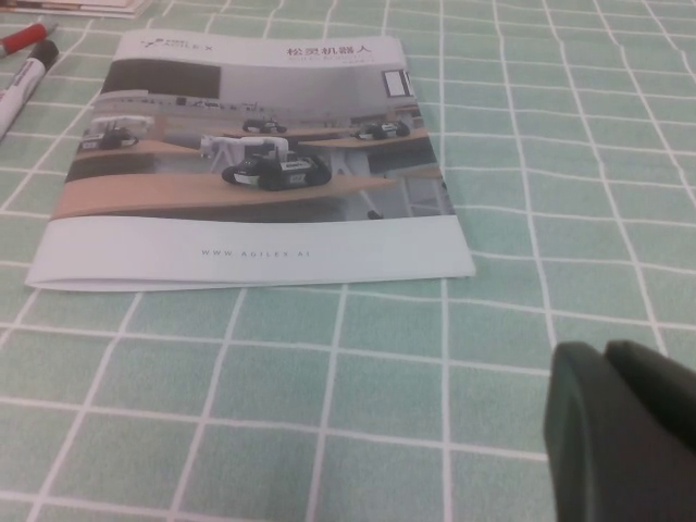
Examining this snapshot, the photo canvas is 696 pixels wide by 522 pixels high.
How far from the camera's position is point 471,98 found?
0.46 metres

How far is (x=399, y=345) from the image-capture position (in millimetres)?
285

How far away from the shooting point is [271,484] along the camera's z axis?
236mm

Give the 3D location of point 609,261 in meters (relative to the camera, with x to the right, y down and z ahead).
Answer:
(0.135, -0.003, 0.331)

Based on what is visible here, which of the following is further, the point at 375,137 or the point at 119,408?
the point at 375,137

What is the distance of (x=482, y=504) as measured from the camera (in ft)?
0.76

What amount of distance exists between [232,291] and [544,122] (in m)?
0.25

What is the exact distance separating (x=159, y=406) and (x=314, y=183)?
0.533 feet

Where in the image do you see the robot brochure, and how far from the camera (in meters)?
[251,163], 0.385 meters

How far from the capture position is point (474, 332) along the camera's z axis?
292 millimetres

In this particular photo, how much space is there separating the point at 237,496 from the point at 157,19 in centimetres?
44.8

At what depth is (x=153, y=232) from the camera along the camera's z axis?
1.093 ft

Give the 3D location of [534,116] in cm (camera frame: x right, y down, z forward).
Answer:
(13.0, -10.2, 44.2)

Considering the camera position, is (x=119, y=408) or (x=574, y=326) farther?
(x=574, y=326)

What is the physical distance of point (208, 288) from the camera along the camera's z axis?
310mm

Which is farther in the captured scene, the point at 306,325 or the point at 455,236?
the point at 455,236

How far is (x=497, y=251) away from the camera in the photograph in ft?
1.10

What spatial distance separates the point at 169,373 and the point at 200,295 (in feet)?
0.15
